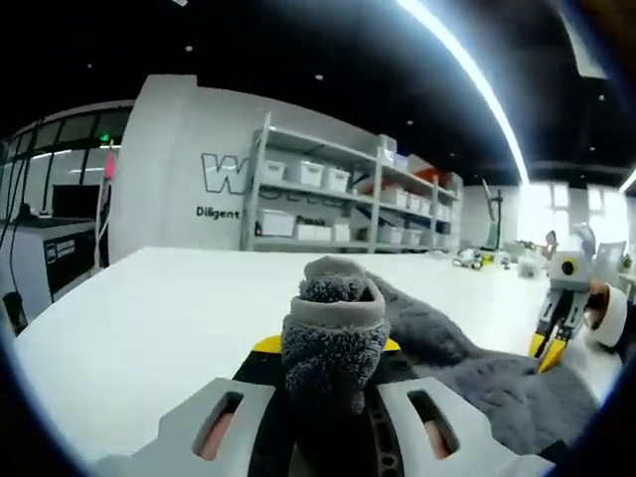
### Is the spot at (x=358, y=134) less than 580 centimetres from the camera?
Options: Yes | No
Yes

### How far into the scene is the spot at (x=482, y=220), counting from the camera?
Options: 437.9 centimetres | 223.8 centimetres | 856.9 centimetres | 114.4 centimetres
437.9 centimetres

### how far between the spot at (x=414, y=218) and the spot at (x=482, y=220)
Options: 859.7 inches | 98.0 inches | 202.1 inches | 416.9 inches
98.0 inches

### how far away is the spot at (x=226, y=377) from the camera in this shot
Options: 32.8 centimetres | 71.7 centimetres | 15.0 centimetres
15.0 centimetres

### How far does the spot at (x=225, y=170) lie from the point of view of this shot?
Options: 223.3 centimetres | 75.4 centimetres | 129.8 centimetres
223.3 centimetres

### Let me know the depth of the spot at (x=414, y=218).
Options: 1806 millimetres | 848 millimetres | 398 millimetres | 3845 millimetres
3845 millimetres

